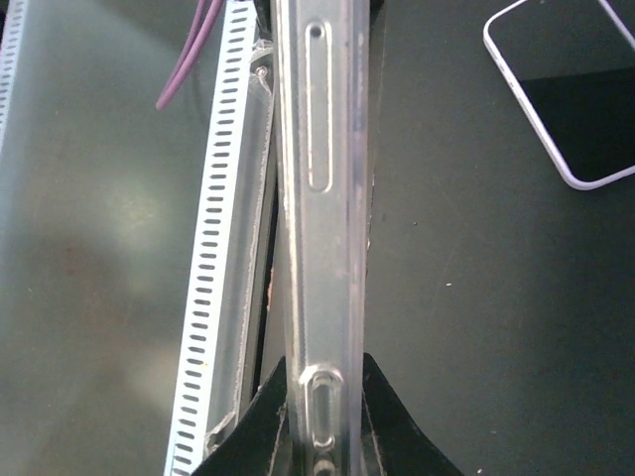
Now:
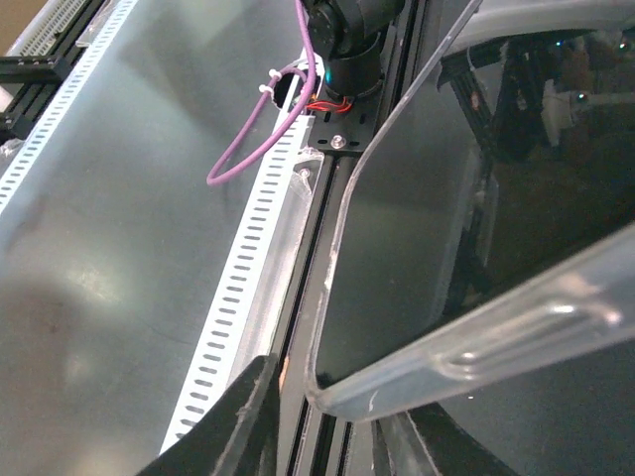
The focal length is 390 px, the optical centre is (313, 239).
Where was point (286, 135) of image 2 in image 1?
[237, 29]
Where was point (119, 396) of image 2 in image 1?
[136, 322]
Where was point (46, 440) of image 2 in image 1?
[90, 364]
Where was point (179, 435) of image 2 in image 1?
[191, 349]
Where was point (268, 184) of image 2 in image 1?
[228, 92]
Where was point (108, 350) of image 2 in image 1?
[118, 284]
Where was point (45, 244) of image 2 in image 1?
[41, 195]
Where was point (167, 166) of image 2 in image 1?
[127, 92]
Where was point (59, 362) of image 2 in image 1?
[82, 300]
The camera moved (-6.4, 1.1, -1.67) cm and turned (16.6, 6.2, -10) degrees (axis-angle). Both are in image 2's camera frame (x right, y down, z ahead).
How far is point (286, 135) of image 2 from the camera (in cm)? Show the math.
In image 1: (237, 29)
Lens distortion: small
Without the rotation = (237, 29) rotated by (-16.6, -6.2, 10) degrees = (228, 143)
Shift in x = 228 - 286 = -58 px
Pixels from centre = 228 - 313 = -85 px
Depth = (focal length × move right - pixels from centre × move ahead) / shift = (390 × (-6.4) - (-85) × (-1.67)) / (-58) = (-2496 - 141.95) / (-58) = -2637.95 / (-58) = 45.5 cm
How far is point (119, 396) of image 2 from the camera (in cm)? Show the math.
In image 1: (136, 322)
Lens distortion: small
Without the rotation = (136, 322) rotated by (-16.6, -6.2, 10) degrees = (35, 417)
Shift in x = 35 - 119 = -84 px
Pixels from centre = 35 - 313 = -278 px
Depth = (focal length × move right - pixels from centre × move ahead) / shift = (390 × (-6.4) - (-278) × (-1.67)) / (-84) = (-2496 - 464.26) / (-84) = -2960.26 / (-84) = 35.2 cm
